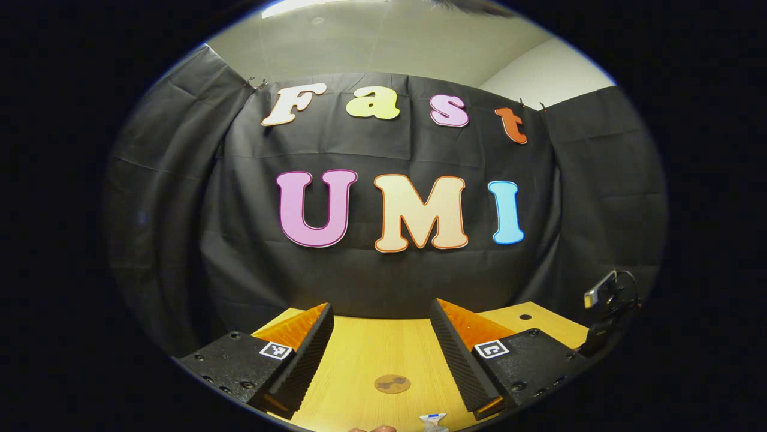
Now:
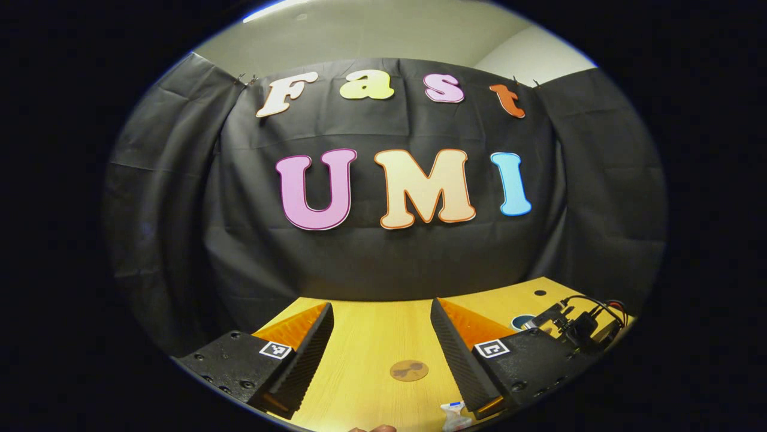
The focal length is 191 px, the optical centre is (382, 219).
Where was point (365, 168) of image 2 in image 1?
[364, 191]
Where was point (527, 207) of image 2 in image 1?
[519, 236]
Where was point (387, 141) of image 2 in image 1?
[388, 164]
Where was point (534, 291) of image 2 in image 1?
[519, 315]
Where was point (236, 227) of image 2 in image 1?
[233, 235]
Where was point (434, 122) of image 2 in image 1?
[436, 147]
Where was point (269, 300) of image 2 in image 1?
[261, 308]
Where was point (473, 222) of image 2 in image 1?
[465, 249]
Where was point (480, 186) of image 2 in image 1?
[475, 214]
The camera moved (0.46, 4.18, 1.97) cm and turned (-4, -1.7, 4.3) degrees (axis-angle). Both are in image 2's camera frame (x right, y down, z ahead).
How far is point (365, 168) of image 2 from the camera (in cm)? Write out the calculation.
In image 1: (364, 191)
Lens distortion: too large to triangulate
Depth ~ 63.9 cm
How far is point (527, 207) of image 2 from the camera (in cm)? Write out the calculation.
In image 1: (519, 236)
Lens distortion: too large to triangulate
Depth ~ 60.7 cm
